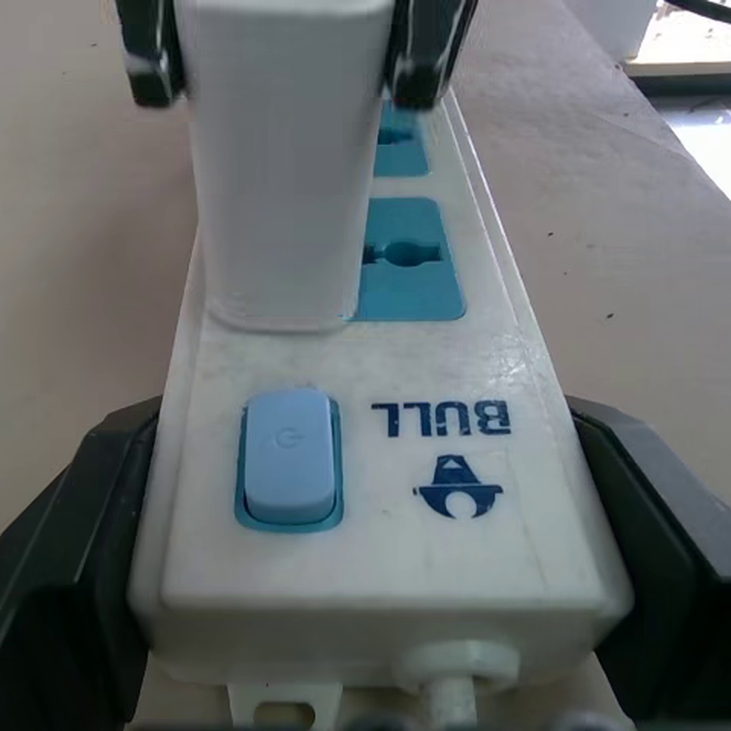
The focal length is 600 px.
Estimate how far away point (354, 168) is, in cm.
7.8
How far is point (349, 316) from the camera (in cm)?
9.6
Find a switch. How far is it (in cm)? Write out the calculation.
Pixel: (288, 437)
Edge pixels: (244, 456), (334, 456)
Span in pixels = 334 − 244 = 90 px
Real span ≈ 1.1 cm
Distance = focal length × real span / span in pixels = 600 × 1.1 / 90 = 7.3 cm
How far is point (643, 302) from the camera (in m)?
0.14
